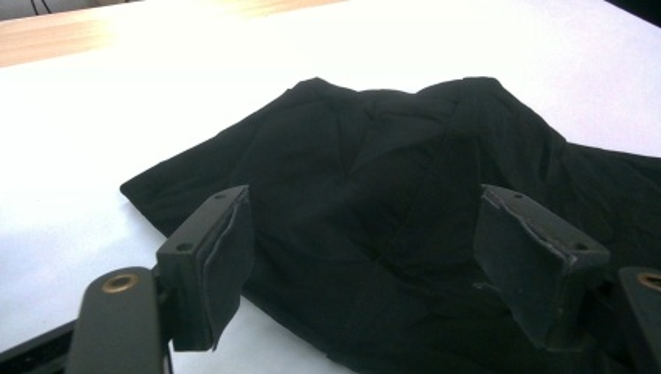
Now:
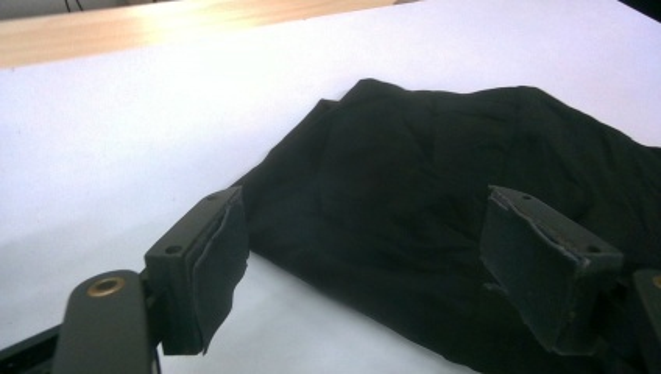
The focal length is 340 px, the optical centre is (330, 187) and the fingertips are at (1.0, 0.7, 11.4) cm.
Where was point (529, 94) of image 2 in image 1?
[473, 85]
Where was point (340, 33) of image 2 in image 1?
[298, 32]
